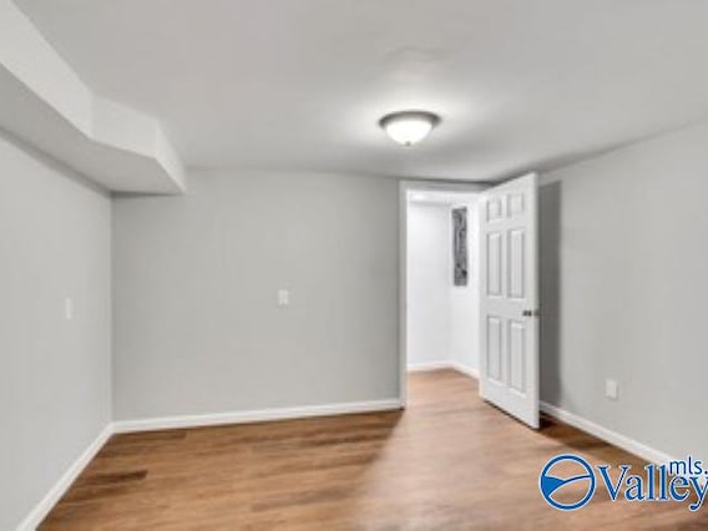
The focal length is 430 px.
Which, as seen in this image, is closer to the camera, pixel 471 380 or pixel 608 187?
pixel 608 187

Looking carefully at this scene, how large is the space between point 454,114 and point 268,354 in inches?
97.7

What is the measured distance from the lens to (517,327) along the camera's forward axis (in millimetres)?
3649

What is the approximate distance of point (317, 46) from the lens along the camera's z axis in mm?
1641

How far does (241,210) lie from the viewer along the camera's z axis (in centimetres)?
371

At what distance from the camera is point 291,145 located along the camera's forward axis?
9.79ft

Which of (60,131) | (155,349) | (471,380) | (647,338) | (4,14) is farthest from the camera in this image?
(471,380)

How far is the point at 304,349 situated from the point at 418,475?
1.51 m

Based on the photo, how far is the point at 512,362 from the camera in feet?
12.2

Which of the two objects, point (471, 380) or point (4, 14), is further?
point (471, 380)

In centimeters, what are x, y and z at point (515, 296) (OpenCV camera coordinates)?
(138, 26, 368)

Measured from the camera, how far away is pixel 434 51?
1685 millimetres

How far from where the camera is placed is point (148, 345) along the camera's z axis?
3522 millimetres

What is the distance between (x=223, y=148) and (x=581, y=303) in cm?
300

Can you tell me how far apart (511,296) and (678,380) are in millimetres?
1324

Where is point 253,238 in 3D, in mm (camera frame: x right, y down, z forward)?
(-868, -232, 3729)

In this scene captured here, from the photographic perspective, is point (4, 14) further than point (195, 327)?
No

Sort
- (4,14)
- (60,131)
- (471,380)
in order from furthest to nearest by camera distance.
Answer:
(471,380)
(60,131)
(4,14)

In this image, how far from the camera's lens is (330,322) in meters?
3.88

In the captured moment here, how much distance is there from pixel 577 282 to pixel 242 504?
115 inches

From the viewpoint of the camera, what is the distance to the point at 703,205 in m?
2.53

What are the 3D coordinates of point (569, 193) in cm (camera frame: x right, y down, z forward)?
(178, -59, 356)

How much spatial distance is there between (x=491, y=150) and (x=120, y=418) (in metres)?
3.56
